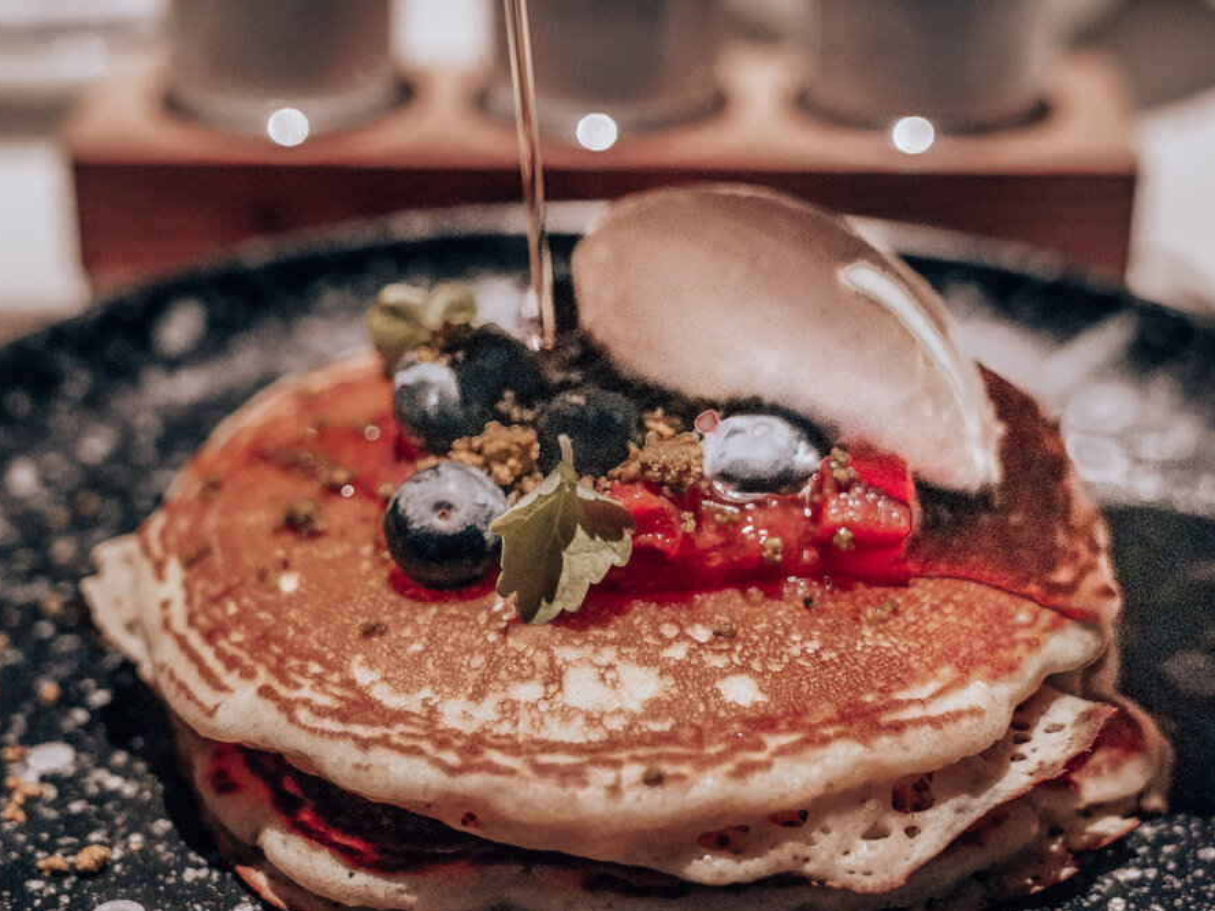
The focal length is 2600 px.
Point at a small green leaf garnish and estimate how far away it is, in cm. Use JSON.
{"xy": [560, 545], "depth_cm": 35.8}
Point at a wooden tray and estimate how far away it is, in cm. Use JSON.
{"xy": [469, 156], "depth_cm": 48.8}
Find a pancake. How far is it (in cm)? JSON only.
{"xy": [634, 706], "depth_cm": 35.7}
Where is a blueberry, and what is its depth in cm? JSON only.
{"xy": [445, 524], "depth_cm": 36.5}
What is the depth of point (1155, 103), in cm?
56.4
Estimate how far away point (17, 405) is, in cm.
43.8
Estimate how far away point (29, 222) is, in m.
0.528
